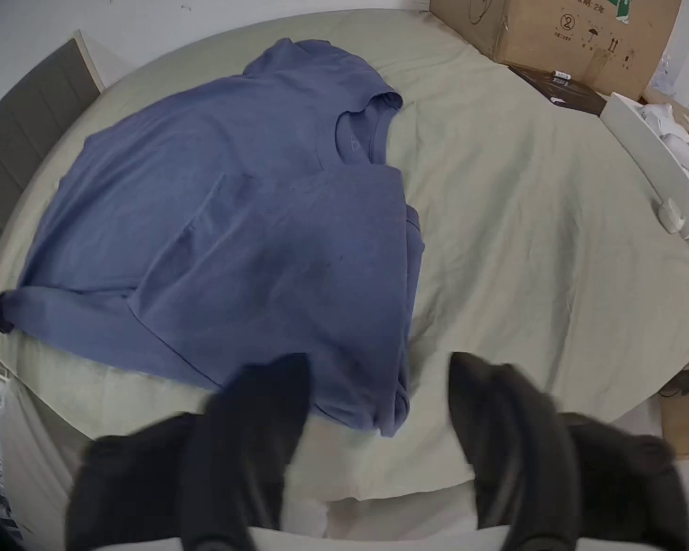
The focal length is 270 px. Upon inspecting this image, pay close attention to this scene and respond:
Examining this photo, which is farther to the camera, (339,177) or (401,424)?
(339,177)

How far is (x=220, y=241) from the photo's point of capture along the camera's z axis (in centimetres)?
19.8

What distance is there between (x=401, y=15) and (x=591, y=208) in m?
0.826

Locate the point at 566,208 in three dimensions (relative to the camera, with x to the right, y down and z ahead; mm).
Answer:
(216, -61, 193)

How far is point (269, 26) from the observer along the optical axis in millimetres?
570

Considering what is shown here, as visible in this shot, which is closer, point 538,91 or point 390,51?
point 538,91

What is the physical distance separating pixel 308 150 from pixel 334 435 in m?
0.237

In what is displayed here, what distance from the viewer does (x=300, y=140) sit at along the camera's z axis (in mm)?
245

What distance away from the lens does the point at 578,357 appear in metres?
0.139

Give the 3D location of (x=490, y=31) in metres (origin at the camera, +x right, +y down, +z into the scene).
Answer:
(0.292, -0.507, 0.332)

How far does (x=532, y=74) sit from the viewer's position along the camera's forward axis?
0.324 m

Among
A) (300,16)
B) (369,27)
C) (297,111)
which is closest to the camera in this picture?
(297,111)

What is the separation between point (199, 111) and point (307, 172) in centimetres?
26.6

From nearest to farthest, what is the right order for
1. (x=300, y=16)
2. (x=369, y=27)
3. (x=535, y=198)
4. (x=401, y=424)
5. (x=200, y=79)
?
(x=401, y=424), (x=535, y=198), (x=200, y=79), (x=369, y=27), (x=300, y=16)

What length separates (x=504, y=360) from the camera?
149 millimetres

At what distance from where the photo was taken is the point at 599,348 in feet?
0.450

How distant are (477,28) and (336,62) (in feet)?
1.312

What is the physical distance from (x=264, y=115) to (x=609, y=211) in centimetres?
43.2

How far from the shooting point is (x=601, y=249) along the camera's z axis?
17.0 centimetres

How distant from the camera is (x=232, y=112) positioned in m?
0.303

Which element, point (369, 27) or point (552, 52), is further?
point (369, 27)

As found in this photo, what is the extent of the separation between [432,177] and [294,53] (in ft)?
1.178

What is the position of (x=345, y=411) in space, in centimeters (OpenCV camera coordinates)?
(-0.1, 7.9, 14.4)
